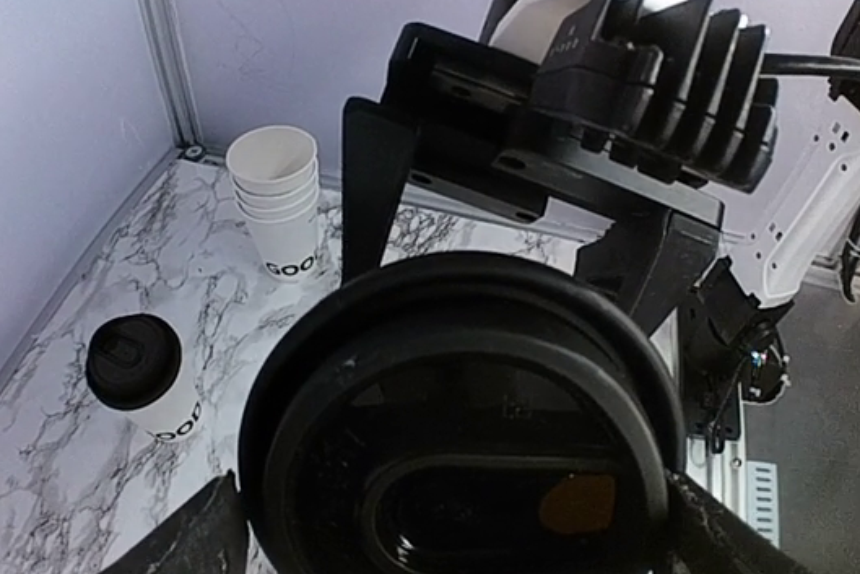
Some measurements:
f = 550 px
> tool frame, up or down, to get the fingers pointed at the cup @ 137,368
It's down in the gripper's frame.
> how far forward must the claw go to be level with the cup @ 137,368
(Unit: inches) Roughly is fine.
9 inches ahead.
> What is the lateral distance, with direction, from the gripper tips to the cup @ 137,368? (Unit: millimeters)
I'd say 246 millimeters left.
